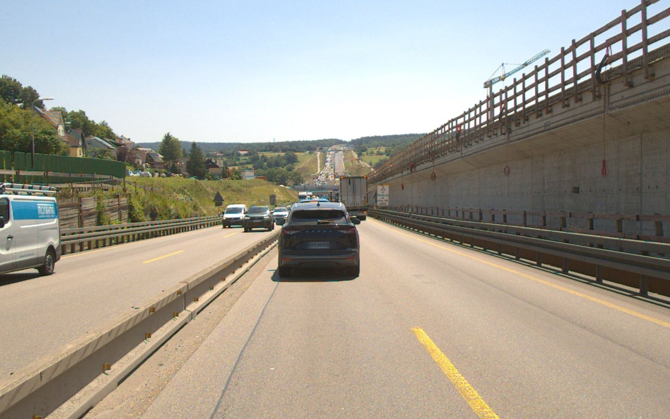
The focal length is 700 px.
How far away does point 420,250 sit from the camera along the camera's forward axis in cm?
2385

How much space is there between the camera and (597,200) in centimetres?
2298

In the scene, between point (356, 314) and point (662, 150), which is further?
point (662, 150)

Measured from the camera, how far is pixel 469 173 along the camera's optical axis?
4207cm

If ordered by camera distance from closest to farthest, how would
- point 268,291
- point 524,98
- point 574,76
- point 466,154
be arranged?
point 268,291, point 574,76, point 524,98, point 466,154

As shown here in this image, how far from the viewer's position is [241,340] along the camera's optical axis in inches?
317

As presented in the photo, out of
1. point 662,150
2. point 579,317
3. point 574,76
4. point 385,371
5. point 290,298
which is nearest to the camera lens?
point 385,371

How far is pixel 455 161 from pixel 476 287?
29363mm

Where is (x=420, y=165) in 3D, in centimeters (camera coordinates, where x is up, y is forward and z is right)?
(336, 5576, 689)

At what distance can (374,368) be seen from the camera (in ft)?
22.1

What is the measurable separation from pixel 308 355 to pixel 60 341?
3.14 meters

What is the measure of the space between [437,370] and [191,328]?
364cm

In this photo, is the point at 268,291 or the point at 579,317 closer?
the point at 579,317

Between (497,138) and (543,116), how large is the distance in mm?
6509

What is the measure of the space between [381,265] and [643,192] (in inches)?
311

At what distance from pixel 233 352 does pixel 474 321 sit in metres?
3.55

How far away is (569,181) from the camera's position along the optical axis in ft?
83.6

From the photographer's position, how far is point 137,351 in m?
6.87

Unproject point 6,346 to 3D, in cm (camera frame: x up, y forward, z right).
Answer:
(-150, 798, -377)

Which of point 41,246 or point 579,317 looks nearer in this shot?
point 579,317

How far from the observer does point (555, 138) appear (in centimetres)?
2489

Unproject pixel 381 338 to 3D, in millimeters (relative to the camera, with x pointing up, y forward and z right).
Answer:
(-1459, 8258, 547)

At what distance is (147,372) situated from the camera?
6.59 metres
